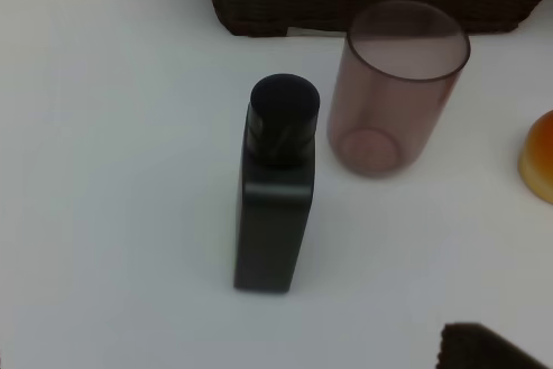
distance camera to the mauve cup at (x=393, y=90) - 36.6 cm
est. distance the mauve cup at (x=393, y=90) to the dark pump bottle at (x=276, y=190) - 10.1 cm
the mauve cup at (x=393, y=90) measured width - 6.2 cm
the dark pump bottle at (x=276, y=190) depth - 31.3 cm
